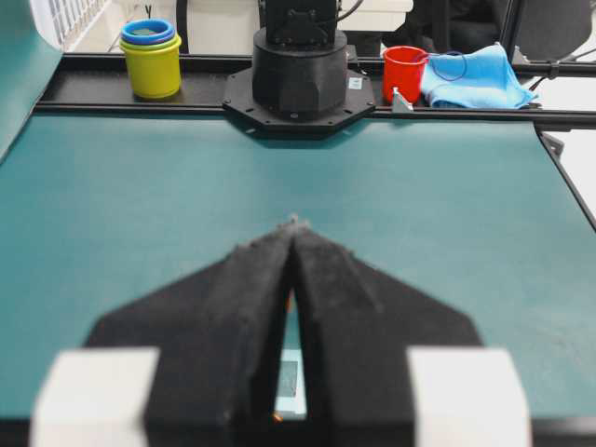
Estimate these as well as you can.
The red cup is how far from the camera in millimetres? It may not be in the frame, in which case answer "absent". 615 mm
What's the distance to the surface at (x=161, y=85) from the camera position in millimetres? 637 mm
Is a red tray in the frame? nope
